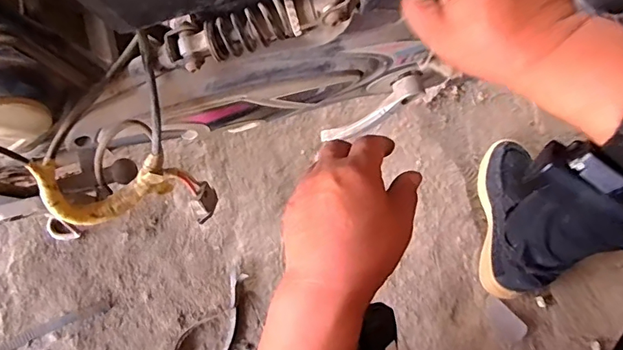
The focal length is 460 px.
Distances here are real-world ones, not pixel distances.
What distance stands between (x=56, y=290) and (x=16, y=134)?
0.47 meters

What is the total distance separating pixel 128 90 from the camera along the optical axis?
42.0 centimetres

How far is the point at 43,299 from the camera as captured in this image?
2.394ft

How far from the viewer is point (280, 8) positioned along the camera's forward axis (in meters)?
0.38

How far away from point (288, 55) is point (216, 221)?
16.42 inches

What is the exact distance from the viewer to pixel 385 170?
2.744 ft

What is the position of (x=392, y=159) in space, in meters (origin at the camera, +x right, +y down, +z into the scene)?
(0.141, -0.025, 0.828)

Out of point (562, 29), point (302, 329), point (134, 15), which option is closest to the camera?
point (302, 329)

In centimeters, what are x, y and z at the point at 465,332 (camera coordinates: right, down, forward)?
(25.2, 26.0, 76.3)

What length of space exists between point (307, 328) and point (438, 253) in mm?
565

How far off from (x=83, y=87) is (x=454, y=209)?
62.8 cm

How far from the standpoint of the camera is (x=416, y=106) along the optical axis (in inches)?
34.58

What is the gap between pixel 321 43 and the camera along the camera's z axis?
448 millimetres

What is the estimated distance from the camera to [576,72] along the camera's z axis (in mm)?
295

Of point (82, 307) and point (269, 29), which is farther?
point (82, 307)

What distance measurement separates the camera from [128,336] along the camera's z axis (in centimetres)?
73.1

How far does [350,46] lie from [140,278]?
0.53m

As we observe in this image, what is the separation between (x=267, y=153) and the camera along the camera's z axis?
2.769 feet

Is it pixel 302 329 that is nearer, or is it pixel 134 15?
pixel 302 329

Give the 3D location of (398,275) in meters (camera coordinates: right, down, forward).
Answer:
(0.147, 0.173, 0.787)

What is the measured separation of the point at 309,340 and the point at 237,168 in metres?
0.58

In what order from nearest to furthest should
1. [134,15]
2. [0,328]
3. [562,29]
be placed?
[562,29]
[134,15]
[0,328]

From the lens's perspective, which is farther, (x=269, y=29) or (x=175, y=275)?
(x=175, y=275)
